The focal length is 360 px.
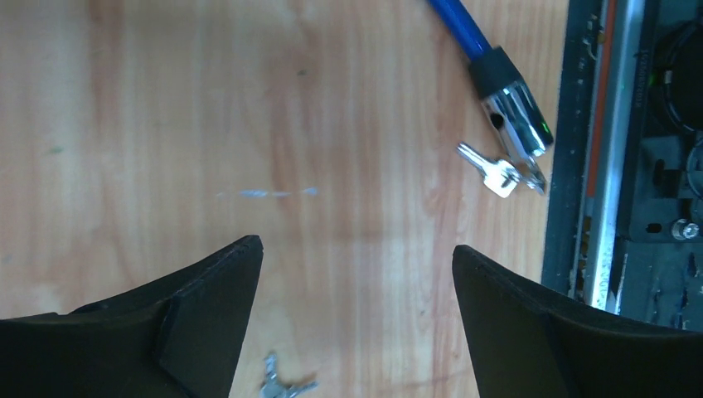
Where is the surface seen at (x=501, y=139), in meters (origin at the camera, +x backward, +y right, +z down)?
(-0.209, 0.084, -0.037)

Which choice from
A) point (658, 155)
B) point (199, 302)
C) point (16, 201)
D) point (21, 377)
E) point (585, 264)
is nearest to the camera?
point (21, 377)

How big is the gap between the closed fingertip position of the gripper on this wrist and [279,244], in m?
0.074

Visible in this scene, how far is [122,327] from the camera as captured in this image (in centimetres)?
6.2

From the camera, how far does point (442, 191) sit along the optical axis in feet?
0.700

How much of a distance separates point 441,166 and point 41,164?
0.218 m

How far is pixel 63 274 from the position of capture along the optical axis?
7.76 inches

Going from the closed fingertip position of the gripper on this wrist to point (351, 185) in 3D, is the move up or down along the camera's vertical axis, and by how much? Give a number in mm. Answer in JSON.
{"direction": "up", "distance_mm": 28}

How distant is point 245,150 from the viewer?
0.198 metres

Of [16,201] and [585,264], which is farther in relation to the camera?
[585,264]

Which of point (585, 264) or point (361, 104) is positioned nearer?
point (361, 104)

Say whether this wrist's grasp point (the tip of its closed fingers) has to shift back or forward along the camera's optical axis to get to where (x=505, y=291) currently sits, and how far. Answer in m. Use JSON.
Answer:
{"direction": "back", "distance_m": 0.055}

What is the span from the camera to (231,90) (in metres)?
0.192

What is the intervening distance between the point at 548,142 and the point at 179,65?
0.205m

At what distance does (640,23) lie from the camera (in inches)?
8.37

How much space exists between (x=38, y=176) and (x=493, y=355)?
0.233 metres

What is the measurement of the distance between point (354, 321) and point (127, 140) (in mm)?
164

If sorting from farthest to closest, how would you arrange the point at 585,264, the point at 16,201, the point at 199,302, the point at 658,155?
the point at 585,264
the point at 658,155
the point at 16,201
the point at 199,302

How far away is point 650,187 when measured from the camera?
22.0 cm

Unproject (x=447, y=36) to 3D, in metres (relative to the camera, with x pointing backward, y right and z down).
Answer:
(-0.200, 0.050, -0.093)

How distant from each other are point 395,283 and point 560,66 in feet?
0.531

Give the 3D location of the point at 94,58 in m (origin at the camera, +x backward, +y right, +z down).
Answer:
(-0.182, -0.136, -0.074)

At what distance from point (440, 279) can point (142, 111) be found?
19.5 centimetres

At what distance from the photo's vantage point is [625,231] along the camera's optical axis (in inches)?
8.96

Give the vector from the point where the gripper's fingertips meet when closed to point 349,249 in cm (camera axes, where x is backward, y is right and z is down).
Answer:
(-6.4, -0.4, 1.0)

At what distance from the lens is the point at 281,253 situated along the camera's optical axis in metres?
0.209
